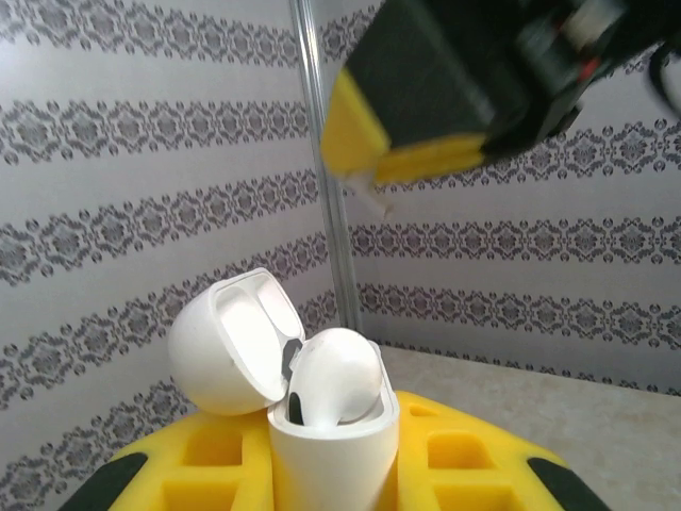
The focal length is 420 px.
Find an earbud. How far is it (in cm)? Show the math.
Position in the image: (336, 378)
Edge pixels: (292, 377), (381, 377)
Apparent size = 381 - 292 = 89 px
True size: about 1.5 cm
Depth = focal length * true size / apparent size = 420 * 1.5 / 89 = 7.1 cm
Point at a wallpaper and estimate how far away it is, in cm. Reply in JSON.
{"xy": [156, 162], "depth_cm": 61.4}
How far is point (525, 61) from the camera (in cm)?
12.7
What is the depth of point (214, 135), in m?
0.691
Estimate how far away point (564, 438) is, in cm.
52.7
